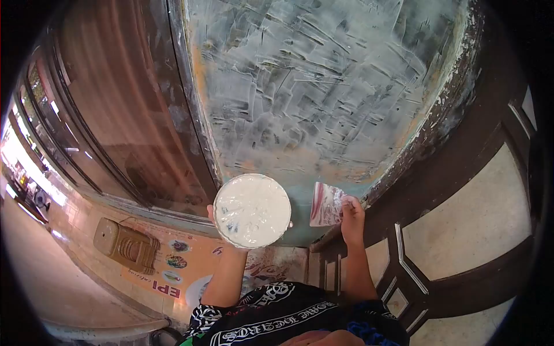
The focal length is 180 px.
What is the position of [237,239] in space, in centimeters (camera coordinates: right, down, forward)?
(-6.2, 12.2, 32.3)

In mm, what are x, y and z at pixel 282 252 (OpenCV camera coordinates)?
(111, 676, 1476)

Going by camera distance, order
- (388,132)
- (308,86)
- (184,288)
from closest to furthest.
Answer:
(308,86)
(388,132)
(184,288)

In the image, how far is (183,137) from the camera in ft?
1.64

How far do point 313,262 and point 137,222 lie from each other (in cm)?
178.4

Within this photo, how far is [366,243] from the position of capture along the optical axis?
2.325 feet

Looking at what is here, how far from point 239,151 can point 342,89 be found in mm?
335

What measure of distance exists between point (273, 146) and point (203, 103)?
8.69 inches

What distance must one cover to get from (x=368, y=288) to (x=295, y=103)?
1.641ft

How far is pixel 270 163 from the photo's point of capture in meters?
0.55

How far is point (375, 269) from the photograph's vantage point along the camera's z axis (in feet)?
1.88

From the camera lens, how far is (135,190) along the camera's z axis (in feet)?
3.03

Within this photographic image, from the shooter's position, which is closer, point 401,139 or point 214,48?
point 214,48

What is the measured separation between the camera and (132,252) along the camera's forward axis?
98.0 cm

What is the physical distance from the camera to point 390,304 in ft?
1.32

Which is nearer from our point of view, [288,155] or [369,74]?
[369,74]

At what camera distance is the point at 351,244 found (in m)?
0.41

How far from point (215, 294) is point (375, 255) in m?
0.65

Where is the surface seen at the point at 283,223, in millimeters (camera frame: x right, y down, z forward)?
(25, 90, 333)

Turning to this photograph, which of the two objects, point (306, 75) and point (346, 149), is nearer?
point (306, 75)

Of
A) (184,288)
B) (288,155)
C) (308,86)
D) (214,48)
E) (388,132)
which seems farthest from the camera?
(184,288)

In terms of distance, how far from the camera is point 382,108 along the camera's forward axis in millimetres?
334

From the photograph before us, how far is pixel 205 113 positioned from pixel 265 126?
0.16 metres
